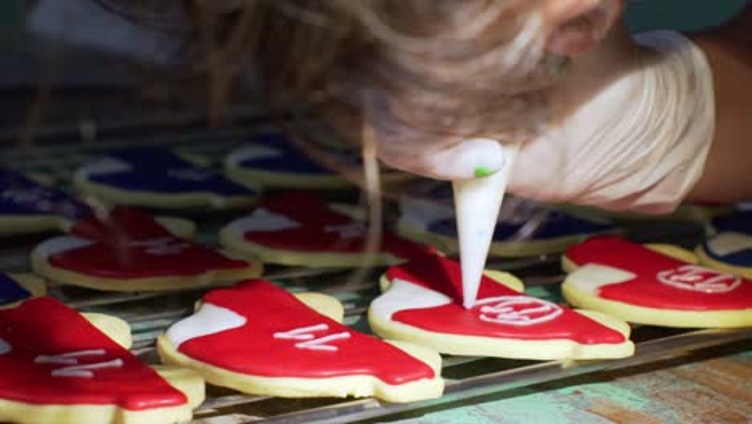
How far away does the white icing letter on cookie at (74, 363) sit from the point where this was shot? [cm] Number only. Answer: 76
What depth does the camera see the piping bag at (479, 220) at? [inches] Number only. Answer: 31
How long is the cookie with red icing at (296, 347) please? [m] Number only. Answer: 0.09
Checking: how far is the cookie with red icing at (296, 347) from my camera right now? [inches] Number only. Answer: 31
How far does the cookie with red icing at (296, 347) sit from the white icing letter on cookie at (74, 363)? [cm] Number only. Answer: 7
